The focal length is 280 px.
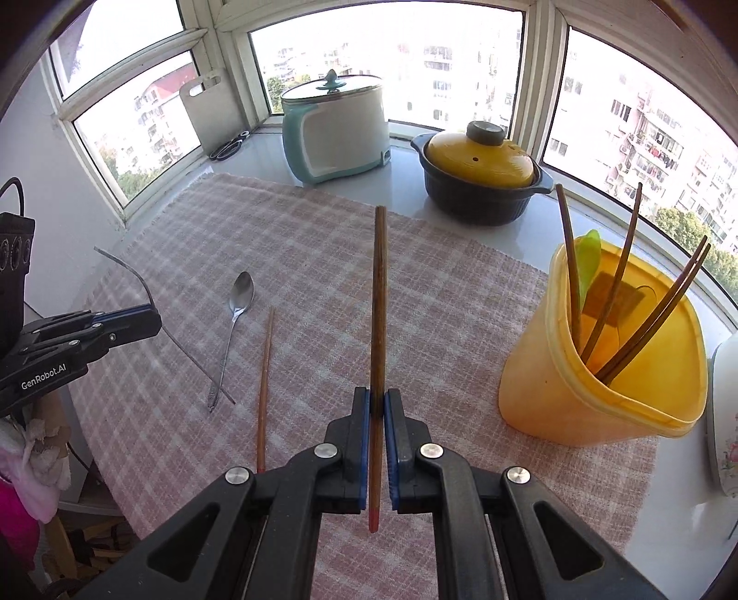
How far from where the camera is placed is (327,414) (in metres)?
0.242

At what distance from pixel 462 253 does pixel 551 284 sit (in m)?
0.195

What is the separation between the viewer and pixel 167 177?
0.521m

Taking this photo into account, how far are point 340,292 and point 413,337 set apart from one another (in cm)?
9.5

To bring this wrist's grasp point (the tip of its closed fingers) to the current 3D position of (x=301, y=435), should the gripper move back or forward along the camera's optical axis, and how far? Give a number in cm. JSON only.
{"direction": "forward", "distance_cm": 10.5}

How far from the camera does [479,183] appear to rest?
0.280m

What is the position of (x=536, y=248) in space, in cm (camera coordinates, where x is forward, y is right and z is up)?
(32.2, 21.9, 9.8)

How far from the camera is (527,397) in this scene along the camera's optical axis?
16.6cm

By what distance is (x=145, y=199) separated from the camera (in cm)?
49.1

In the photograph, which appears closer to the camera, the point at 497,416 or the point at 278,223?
the point at 497,416

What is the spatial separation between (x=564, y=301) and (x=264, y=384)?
25.5cm

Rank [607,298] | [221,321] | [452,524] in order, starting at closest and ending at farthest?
[452,524]
[607,298]
[221,321]

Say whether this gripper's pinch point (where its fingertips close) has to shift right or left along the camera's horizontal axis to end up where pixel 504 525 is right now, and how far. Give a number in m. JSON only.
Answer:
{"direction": "right", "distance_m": 0.034}

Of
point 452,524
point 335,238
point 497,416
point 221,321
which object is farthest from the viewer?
point 335,238

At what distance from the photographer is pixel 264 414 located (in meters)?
0.243

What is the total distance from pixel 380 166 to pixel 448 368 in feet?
1.195

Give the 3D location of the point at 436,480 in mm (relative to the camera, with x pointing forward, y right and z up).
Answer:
(70, 18, -45)

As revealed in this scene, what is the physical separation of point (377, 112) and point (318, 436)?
440 millimetres

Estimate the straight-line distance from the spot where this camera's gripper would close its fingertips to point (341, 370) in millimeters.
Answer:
137

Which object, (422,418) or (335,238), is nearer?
(422,418)

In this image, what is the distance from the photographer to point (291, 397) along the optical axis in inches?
9.92

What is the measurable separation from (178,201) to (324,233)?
405 mm

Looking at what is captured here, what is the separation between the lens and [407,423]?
9.7 cm

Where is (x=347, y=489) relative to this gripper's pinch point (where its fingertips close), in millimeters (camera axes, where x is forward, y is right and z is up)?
(-63, -8, -9)

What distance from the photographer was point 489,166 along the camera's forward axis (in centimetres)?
27.1

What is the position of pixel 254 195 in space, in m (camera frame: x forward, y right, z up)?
(0.426, -0.202, 0.219)

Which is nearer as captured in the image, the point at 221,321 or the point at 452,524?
the point at 452,524
